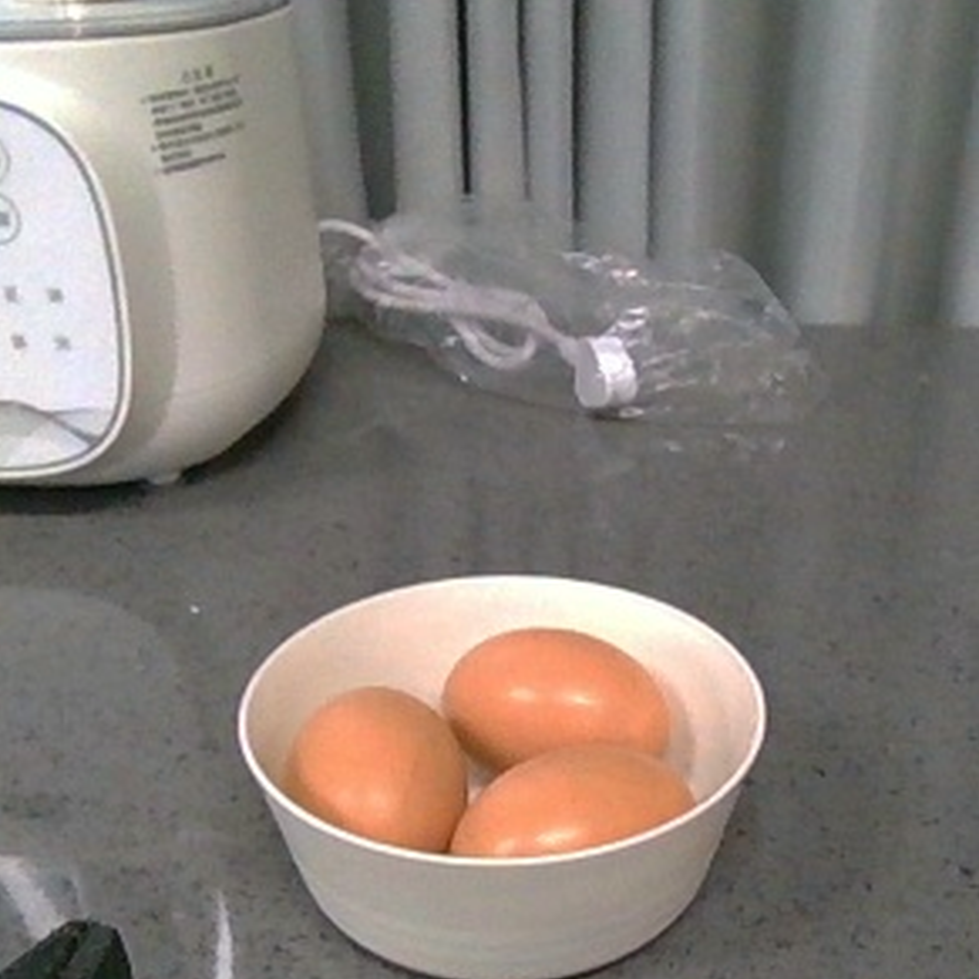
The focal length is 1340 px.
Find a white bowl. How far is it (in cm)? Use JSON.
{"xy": [539, 920], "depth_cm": 27.2}
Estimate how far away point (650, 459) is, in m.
0.56
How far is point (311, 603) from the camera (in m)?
0.45
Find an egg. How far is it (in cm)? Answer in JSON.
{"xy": [375, 768], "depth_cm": 29.6}
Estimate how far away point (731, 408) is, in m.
0.60
